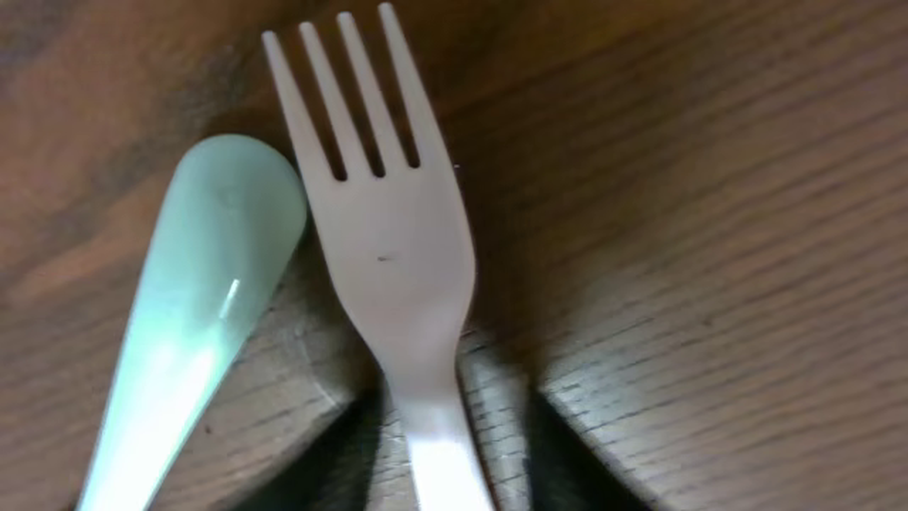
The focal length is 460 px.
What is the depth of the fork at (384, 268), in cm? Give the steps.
Real size ≈ 2.4 cm
Edges: (333, 283), (471, 244)
Size in pixels = √((471 − 333)² + (283 − 244)²) = 143 px
Distance from the camera = focal length × real size / size in pixels = 460 × 2.4 / 143 = 7.7 cm
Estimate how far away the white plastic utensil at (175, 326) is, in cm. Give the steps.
Real size ≈ 1.9 cm
Edges: (131, 312), (239, 348)
Size in pixels = √((239 − 131)² + (348 − 312)²) = 114 px
Distance from the camera = focal length × real size / size in pixels = 460 × 1.9 / 114 = 7.7 cm
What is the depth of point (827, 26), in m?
0.07
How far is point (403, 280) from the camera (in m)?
0.08
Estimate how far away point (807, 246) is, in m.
0.08
